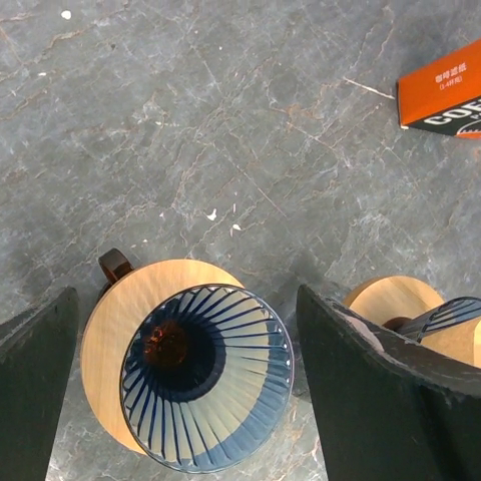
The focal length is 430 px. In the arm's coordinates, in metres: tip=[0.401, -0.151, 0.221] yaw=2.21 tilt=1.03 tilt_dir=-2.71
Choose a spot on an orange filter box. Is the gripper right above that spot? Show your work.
Orange filter box: pixel (475, 95)
Where the gripper would land: (124, 294)
Offset right in the picture ≈ 0.316 m
Offset up in the picture ≈ 0.174 m
Picture right, in the arm's axes = (cos(yaw), sin(yaw)) = (cos(2.21), sin(2.21)) = (-0.597, 0.803)
Picture up, in the arm's axes = (-sin(yaw), cos(yaw)) = (-0.803, -0.597)
Move = offset right × picture right + offset up × picture up = 0.316 × (-0.597, 0.803) + 0.174 × (-0.803, -0.597) = (-0.328, 0.150) m
New position = tip + move = (0.401, -0.151) + (-0.328, 0.150) = (0.073, -0.001) m
Length of the move = √((-0.328)² + 0.150²) = 0.361 m
Lined up (within 0.02 m)? 0.361 ≥ 0.02, so no
